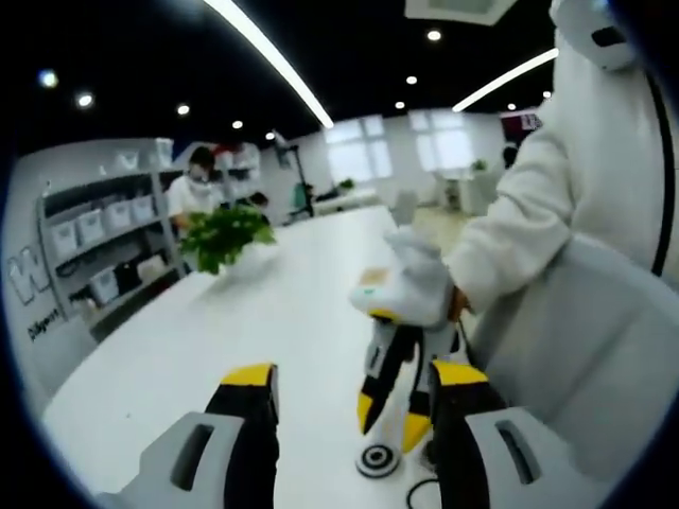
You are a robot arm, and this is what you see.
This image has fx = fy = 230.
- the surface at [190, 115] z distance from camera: 8.2 ft
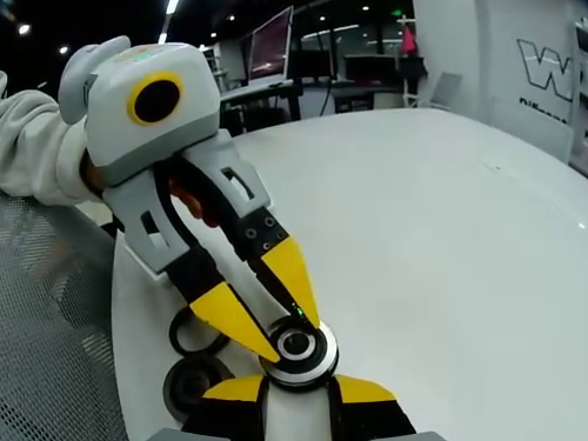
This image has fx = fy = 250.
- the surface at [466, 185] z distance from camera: 0.9 ft
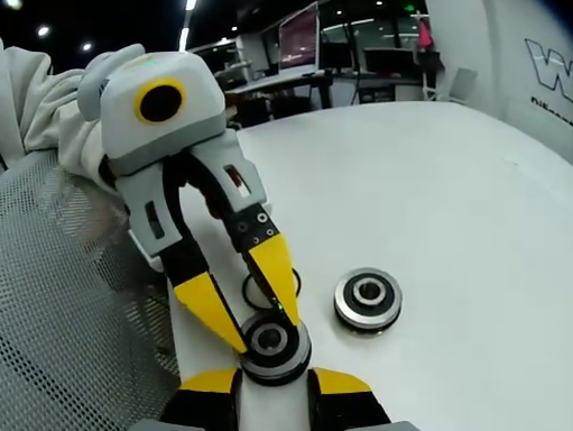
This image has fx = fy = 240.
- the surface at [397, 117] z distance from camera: 1.7 ft
